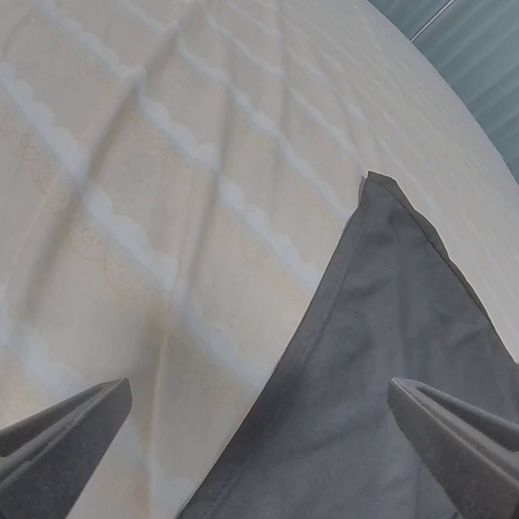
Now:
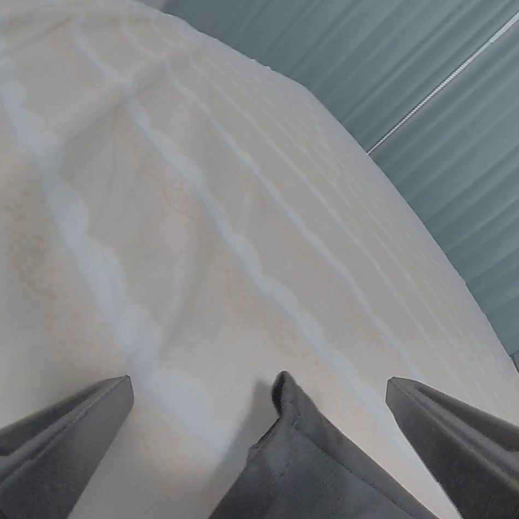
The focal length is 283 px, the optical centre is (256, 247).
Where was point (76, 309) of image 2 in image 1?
[318, 125]
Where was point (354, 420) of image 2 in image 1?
[407, 181]
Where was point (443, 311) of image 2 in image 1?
[470, 164]
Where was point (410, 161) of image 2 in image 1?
[454, 46]
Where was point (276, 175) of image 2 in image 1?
[355, 74]
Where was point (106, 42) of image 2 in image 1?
[245, 3]
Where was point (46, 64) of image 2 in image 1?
[243, 28]
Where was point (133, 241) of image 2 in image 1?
[321, 106]
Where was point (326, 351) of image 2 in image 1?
[392, 153]
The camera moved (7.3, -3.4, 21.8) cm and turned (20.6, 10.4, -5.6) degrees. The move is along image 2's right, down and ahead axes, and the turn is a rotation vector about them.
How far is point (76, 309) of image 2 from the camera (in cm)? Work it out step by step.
Same point in image 1: (318, 125)
Lens distortion: too large to triangulate
Depth by eye ≈ 7.8 cm
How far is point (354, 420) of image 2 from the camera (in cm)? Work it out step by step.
Same point in image 1: (407, 181)
Lens distortion: too large to triangulate
Depth by eye ≈ 12.8 cm
